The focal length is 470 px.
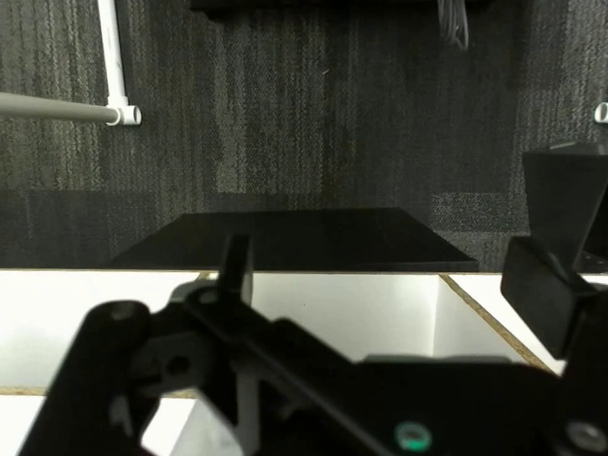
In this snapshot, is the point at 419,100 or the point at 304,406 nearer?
the point at 304,406

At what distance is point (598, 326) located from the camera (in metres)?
0.099

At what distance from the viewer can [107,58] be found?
1.058m

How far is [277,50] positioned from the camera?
3.561ft

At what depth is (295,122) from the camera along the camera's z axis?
1113 millimetres

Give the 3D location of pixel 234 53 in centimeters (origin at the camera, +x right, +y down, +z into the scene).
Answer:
(-16.0, -40.1, 108.7)

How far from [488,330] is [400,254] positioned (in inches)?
10.33

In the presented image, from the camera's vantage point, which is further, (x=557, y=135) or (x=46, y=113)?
(x=557, y=135)

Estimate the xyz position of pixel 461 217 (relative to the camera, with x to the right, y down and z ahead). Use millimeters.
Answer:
(381, -25, 1166)

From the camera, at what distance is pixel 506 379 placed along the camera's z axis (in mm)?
91

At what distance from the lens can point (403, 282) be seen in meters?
0.632

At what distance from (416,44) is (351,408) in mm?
1133

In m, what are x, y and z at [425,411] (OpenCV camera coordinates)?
(0.019, 0.028, 0.073)

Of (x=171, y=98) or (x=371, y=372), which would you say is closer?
(x=371, y=372)

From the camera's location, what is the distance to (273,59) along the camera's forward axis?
1.089 m

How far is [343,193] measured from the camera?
114.6 centimetres

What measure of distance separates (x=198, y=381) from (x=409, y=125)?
1074 millimetres

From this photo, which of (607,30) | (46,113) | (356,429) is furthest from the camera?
(607,30)

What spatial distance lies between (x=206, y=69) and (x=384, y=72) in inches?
16.17

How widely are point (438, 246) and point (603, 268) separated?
615mm

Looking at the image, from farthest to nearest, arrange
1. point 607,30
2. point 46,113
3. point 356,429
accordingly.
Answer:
point 607,30 → point 46,113 → point 356,429

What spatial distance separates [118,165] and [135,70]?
22.7cm

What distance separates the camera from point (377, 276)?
0.631m
